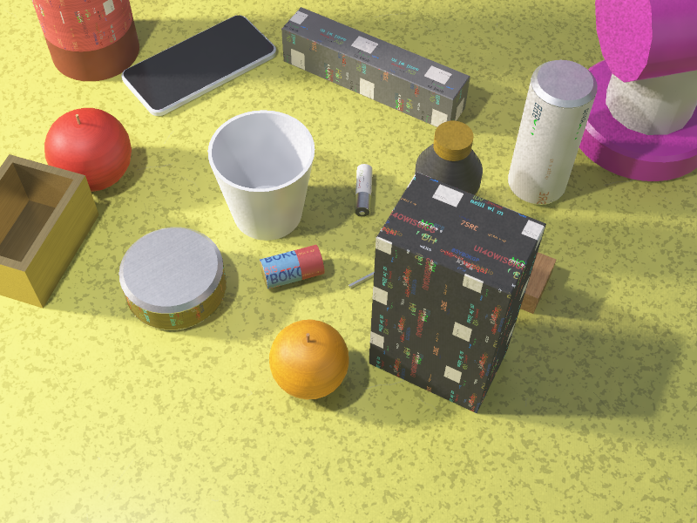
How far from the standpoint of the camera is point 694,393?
753 mm

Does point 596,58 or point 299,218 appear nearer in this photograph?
point 299,218

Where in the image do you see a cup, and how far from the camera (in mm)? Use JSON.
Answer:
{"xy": [261, 165], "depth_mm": 843}

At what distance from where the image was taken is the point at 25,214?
33.12 inches

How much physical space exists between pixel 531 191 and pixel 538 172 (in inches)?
1.08

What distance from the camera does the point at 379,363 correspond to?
29.75 inches

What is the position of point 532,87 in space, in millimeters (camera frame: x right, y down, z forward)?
(148, -139, 759)

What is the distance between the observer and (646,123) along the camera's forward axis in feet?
2.784

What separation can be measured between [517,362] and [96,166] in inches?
15.46

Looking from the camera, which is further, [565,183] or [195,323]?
[565,183]

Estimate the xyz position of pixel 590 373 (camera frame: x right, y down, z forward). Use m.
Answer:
(0.195, 0.090, 0.762)

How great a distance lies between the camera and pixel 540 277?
2.571ft

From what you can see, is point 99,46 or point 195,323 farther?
point 99,46

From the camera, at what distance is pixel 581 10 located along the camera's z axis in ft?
3.285

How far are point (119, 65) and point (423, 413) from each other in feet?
1.529

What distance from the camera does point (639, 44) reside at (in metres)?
0.758

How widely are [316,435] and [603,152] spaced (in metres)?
0.372

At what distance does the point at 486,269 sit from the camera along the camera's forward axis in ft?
1.983
